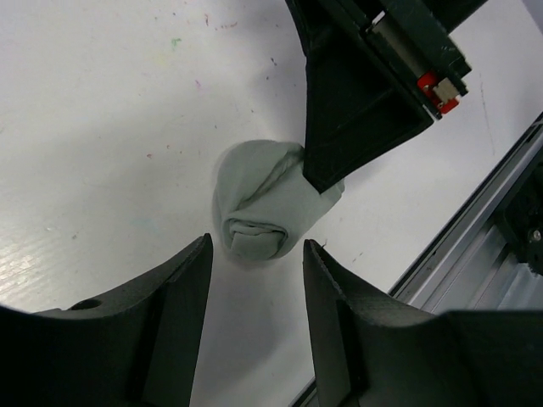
Not the pixel distance, the real one: how far is the surface at (175, 80) from the surface at (88, 45), in mm? Answer: 49
Does the surface at (348, 241) lie farther from the camera than the surface at (88, 45)? Answer: yes
i need the depth for the surface at (282, 329)
In mm, please. Answer: 191
Report the depth value at the surface at (175, 80). In mm, please. Answer: 200
